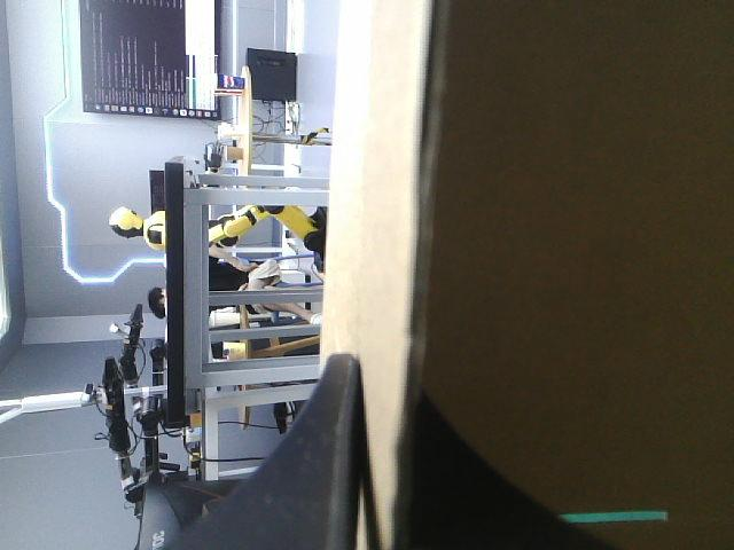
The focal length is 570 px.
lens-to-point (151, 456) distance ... 626 mm
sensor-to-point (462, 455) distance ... 79 mm
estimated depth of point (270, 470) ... 76 mm
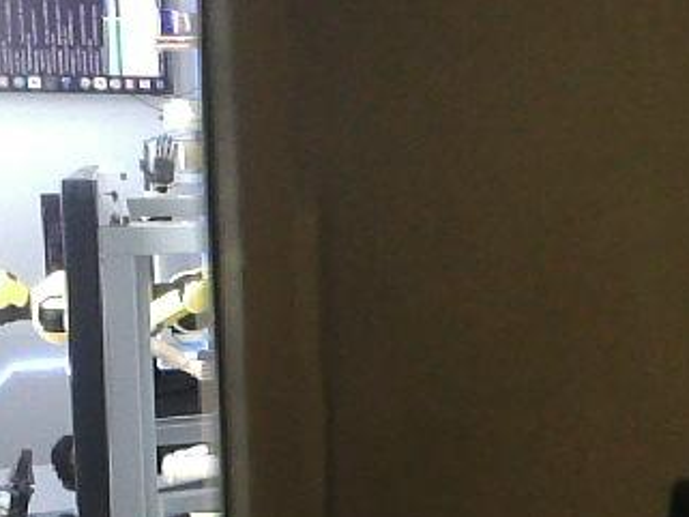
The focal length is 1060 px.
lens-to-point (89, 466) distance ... 594 mm
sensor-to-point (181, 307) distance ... 731 mm
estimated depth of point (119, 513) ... 598 mm
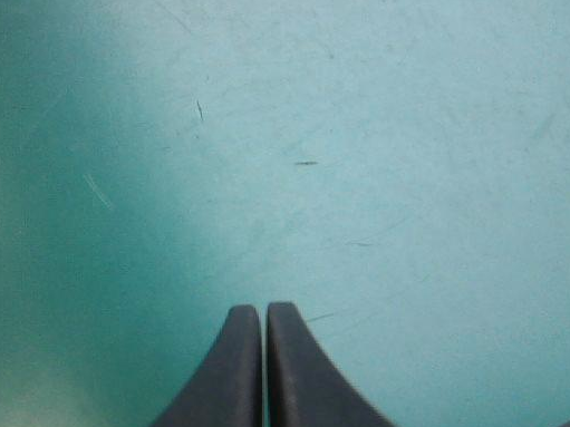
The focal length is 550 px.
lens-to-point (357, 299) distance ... 193 mm
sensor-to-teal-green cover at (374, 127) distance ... 209 mm
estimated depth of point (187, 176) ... 202 mm
